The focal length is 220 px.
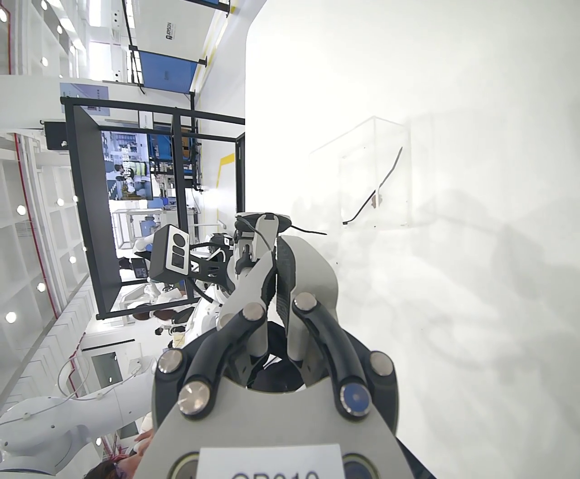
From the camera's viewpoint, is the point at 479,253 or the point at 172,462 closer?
the point at 172,462

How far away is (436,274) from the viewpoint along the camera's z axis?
0.179 m

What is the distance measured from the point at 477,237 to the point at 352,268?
0.134 meters

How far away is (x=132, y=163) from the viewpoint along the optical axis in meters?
3.535

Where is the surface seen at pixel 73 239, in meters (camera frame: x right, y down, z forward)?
(-3.638, 0.016, 3.773)

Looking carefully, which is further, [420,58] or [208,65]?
[208,65]

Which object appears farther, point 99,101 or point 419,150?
point 99,101

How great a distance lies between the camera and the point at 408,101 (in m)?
0.184

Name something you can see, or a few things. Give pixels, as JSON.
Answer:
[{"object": "small clear plastic box", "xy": [358, 144]}]

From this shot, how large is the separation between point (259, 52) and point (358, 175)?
41.7cm

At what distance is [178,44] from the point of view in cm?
292.9

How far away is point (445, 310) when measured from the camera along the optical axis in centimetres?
17.4

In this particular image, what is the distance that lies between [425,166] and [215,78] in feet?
12.526

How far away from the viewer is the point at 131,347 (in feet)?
12.141

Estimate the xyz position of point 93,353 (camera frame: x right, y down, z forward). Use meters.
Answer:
(-3.062, 1.877, 3.513)

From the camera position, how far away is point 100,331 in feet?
11.692

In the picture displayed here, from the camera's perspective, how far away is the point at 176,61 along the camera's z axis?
315.1 cm
